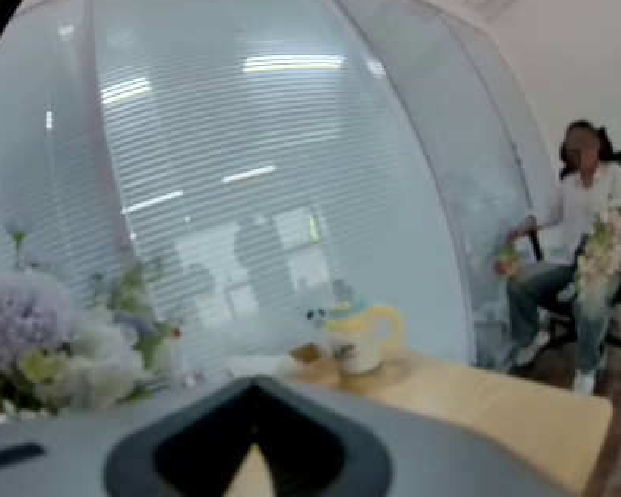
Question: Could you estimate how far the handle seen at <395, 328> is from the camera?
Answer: 0.555 meters.

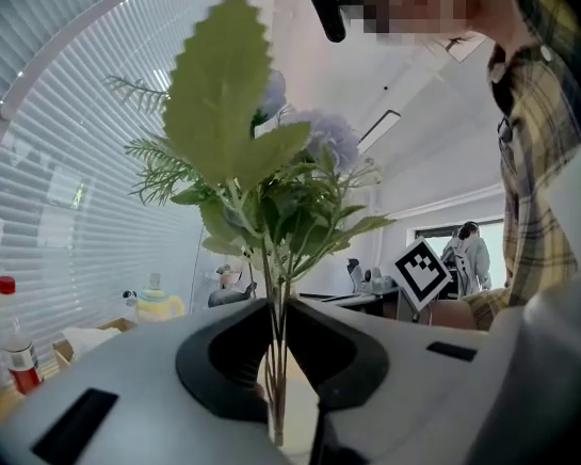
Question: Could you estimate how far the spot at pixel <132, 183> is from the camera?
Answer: 0.356 meters.

